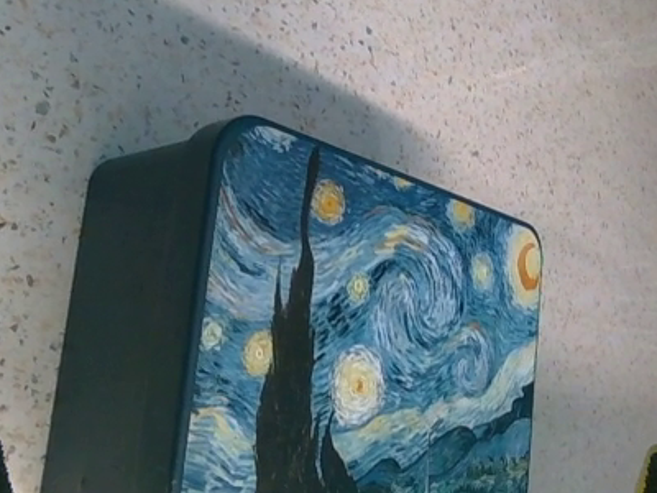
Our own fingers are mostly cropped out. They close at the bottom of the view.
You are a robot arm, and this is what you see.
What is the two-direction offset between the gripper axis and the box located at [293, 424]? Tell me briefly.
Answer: Go 0.007 meters left and 0.049 meters down.
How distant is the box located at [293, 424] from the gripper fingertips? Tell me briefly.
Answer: Estimated at 0.080 meters.
